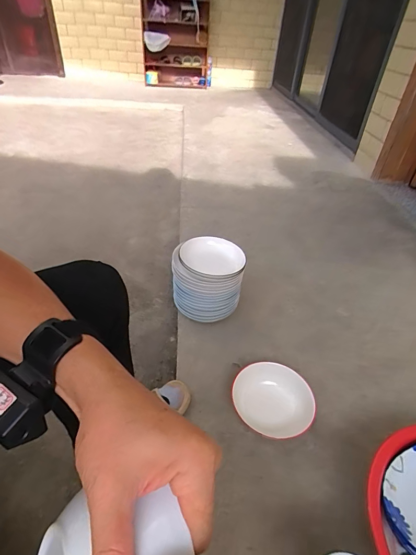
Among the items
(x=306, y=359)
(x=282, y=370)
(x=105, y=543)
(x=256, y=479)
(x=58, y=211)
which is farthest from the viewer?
(x=58, y=211)

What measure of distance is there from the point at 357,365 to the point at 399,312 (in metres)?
0.295

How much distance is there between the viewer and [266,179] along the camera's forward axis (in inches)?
73.72

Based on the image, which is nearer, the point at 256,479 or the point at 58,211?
the point at 256,479

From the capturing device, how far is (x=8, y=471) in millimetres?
682

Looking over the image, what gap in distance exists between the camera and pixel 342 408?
0.768m

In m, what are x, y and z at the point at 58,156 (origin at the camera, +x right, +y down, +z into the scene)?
(-0.969, -0.783, 2.082)

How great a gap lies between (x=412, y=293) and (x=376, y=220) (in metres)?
0.532

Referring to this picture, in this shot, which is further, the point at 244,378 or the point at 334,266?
the point at 334,266

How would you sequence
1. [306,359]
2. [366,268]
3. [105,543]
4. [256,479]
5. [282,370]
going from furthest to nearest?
[366,268], [306,359], [282,370], [256,479], [105,543]

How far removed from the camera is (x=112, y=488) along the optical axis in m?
0.186

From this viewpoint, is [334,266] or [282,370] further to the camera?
[334,266]

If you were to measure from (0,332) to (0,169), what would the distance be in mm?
1982

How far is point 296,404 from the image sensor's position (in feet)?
2.340

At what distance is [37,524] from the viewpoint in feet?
2.030

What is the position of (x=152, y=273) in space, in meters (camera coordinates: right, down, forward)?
(-0.212, -0.015, 1.238)

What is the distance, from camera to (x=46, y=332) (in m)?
0.259

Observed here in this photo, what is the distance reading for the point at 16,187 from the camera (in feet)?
5.430

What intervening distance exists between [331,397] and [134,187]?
1460mm

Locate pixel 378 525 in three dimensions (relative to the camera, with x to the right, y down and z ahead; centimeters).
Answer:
(27.1, 39.5, 51.1)

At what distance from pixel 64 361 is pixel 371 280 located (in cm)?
114.2

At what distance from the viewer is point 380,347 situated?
91.3 centimetres

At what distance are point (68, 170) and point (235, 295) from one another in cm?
147.2
